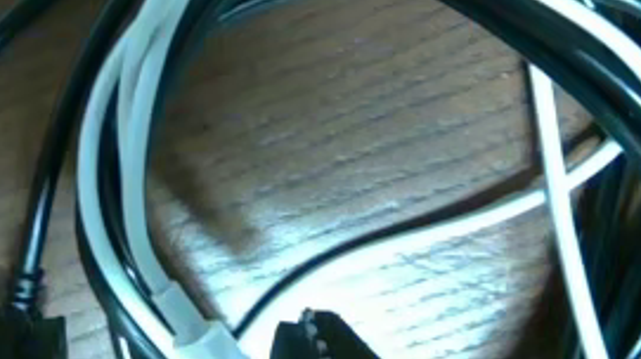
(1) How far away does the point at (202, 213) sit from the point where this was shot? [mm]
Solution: 143
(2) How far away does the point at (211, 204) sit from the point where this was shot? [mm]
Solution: 143
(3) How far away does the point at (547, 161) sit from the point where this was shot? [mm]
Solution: 148
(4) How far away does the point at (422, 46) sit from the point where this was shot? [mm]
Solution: 141
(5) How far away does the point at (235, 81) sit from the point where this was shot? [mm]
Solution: 138
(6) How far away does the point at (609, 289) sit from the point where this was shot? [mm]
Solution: 151
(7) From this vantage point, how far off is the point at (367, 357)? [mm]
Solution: 85
